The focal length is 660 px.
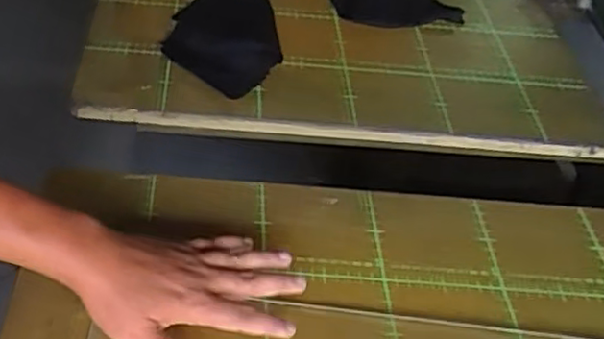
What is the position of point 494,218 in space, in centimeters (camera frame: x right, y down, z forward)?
(17.2, 4.2, 64.4)

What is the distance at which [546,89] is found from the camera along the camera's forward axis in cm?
79.7

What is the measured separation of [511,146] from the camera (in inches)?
29.00

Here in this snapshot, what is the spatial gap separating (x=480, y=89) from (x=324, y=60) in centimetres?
18.1

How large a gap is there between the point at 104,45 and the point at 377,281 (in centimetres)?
39.7

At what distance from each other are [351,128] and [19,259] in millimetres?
371

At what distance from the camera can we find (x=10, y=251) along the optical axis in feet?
1.430

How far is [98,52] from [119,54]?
0.024 meters

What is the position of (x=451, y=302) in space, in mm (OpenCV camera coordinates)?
(119, 107, 576)

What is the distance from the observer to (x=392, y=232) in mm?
615

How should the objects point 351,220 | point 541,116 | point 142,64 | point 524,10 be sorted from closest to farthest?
1. point 351,220
2. point 142,64
3. point 541,116
4. point 524,10

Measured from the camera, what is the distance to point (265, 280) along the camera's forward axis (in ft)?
1.672

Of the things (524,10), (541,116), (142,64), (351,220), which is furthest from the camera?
(524,10)

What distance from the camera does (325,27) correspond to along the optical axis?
80.9 centimetres

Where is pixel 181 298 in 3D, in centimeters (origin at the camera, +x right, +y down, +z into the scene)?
(-8.8, 9.1, 47.2)

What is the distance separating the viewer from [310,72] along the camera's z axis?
2.467 ft

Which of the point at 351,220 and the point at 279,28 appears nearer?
the point at 351,220

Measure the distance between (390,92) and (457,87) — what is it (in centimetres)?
7.9

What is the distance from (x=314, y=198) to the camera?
62.8cm

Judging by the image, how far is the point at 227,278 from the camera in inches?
19.74

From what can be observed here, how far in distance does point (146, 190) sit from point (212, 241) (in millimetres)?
98

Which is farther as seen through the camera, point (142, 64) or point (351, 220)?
point (142, 64)

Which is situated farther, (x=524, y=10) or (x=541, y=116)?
(x=524, y=10)
